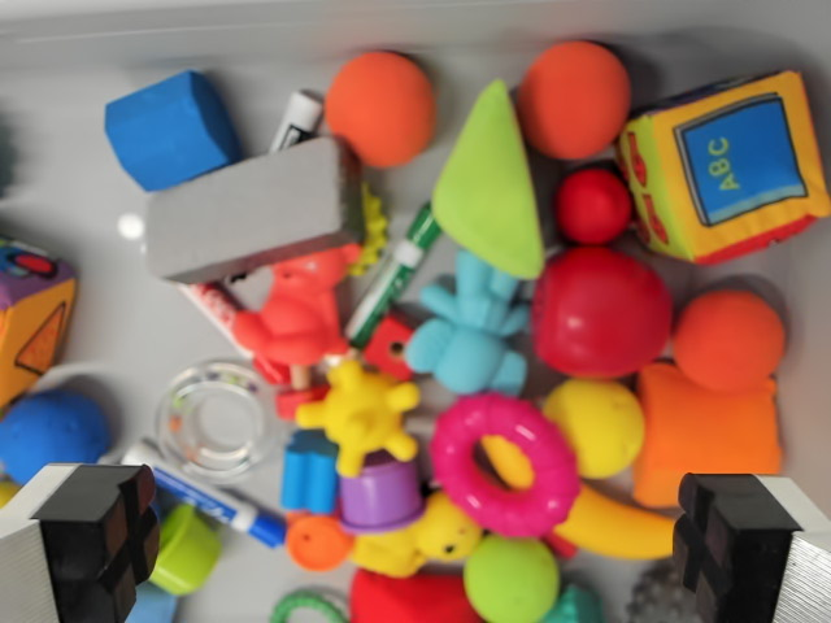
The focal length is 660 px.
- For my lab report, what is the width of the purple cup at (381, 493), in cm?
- Probably around 5.0 centimeters.
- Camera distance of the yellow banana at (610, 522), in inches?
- 17.0 inches from the camera.
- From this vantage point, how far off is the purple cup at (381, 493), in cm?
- Roughly 40.3 centimeters from the viewpoint.
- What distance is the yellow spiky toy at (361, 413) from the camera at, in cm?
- About 38.7 centimeters from the camera.
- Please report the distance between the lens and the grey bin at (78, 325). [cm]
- 42.8 centimeters, roughly.
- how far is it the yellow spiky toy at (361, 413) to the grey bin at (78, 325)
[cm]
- That's roughly 19.8 centimeters.
